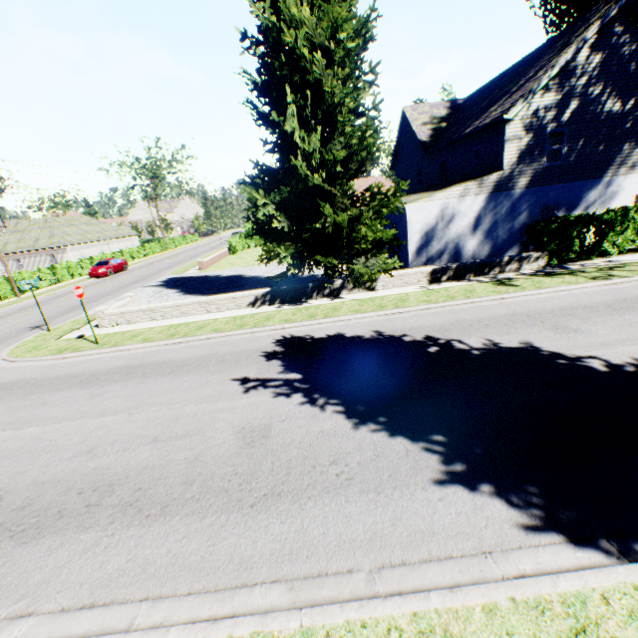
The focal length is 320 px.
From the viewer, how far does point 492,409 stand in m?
5.98

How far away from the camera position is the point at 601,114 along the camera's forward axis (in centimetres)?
1566

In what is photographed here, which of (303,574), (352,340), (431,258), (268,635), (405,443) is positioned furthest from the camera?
(431,258)

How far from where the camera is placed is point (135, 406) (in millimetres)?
7750

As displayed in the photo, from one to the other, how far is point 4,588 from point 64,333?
1310 cm

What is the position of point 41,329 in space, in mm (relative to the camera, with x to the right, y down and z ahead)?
(-13843, 522, 15906)

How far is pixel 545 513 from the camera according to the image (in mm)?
4008

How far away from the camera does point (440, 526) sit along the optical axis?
4027 millimetres

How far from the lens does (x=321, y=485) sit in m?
4.84

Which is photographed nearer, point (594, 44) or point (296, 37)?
point (296, 37)

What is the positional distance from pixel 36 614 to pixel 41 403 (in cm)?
650

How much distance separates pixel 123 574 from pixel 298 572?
2.22 m

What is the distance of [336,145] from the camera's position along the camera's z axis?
43.1ft

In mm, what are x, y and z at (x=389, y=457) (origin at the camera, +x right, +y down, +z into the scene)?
(1146, 2252, 5203)

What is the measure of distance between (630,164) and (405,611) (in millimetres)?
22952

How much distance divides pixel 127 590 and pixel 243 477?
188 cm

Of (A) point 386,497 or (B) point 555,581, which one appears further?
(A) point 386,497

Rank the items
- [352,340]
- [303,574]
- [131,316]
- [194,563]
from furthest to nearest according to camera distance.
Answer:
[131,316] → [352,340] → [194,563] → [303,574]

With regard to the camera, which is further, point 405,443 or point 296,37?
point 296,37

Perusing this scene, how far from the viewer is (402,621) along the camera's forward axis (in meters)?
3.09

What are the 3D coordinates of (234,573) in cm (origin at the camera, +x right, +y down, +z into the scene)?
(-101, 305, 381)

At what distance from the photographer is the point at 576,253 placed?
47.2ft

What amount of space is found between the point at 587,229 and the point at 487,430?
45.4ft
